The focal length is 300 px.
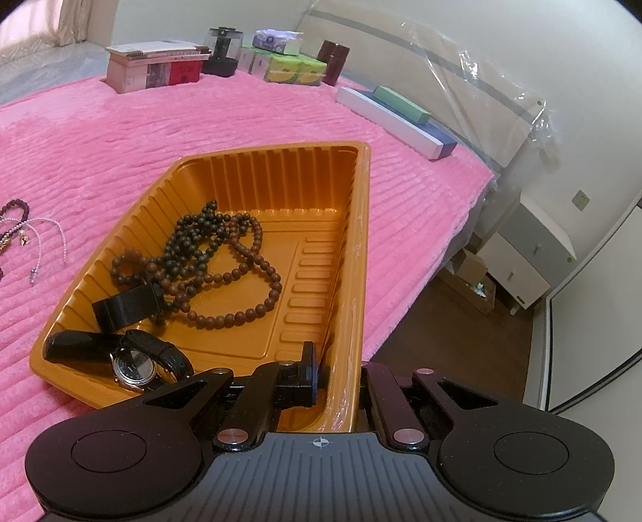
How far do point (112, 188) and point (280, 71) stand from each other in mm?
700

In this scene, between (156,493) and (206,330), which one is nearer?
(156,493)

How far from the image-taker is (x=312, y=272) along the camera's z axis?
0.783 feet

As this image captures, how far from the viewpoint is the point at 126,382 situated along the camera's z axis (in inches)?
5.41

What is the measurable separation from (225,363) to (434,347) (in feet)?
3.339

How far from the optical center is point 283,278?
237 mm

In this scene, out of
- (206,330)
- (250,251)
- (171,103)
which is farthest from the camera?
(171,103)

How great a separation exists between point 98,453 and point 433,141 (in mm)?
856

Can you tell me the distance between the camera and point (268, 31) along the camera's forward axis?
71.9 centimetres

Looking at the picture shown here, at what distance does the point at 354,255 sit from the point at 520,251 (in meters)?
1.399

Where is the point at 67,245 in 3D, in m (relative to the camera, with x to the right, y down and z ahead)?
(-0.248, -0.032, 0.213)

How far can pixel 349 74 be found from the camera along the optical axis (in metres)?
1.474

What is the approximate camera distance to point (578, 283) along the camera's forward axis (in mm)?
1175

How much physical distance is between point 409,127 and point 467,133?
2.682 ft

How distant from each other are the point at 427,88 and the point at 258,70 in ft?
3.296

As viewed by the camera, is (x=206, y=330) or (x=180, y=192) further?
(x=180, y=192)

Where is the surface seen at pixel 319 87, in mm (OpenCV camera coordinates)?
(-8, -646, 869)

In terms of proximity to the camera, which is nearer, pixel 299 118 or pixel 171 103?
pixel 171 103

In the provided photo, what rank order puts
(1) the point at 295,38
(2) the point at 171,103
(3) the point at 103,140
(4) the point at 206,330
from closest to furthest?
(4) the point at 206,330 → (3) the point at 103,140 → (2) the point at 171,103 → (1) the point at 295,38

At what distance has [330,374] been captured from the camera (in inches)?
3.95

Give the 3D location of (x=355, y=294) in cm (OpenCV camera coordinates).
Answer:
(1.5, 0.7, 13.2)

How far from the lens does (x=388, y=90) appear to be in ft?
2.694

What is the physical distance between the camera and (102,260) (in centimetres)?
18.7
